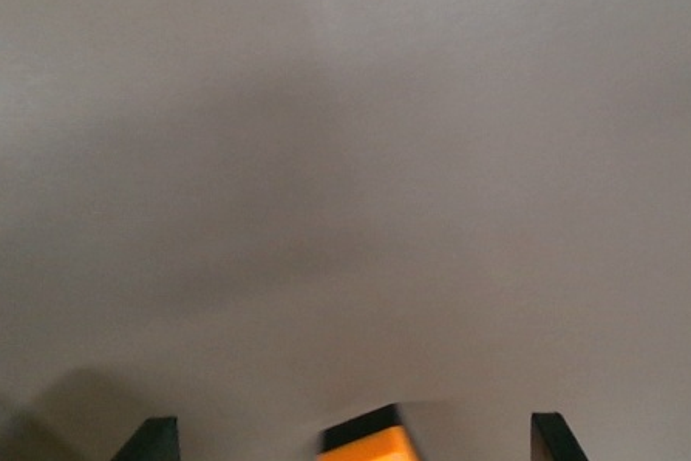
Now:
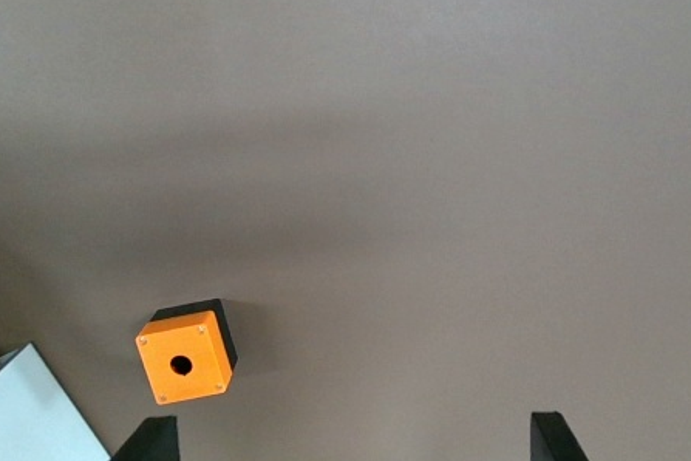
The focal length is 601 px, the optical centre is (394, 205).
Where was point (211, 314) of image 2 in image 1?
[396, 433]
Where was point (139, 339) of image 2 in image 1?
out of view
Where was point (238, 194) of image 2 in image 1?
[398, 276]
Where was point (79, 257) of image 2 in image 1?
[218, 390]
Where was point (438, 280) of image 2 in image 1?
[661, 327]
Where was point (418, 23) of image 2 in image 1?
[597, 12]
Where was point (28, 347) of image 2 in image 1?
out of view
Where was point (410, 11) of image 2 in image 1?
out of view
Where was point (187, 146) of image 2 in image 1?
[325, 232]
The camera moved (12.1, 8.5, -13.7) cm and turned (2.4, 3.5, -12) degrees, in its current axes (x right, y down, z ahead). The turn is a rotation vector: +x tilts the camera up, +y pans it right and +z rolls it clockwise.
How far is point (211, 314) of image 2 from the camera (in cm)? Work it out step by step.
Match in image 1: (396, 433)
Lens distortion: small
Corrected for the turn = (396, 433) rotated by (-2.4, -3.5, 12) degrees = (308, 455)
Parallax in y = 455 - 314 = 141 px
Pixels from centre = 455 - 205 = 250 px
Depth = (focal length · move down - pixels from centre · move ahead) / parallax = (601 · 8.5 - 250 · (-13.7)) / 141 = (5108.5 - (-3425)) / 141 = 8533.5 / 141 = 60.5 cm
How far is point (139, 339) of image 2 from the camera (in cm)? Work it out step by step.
Match in image 1: out of view, so can't triangulate
Depth by eye ≈ 58.6 cm
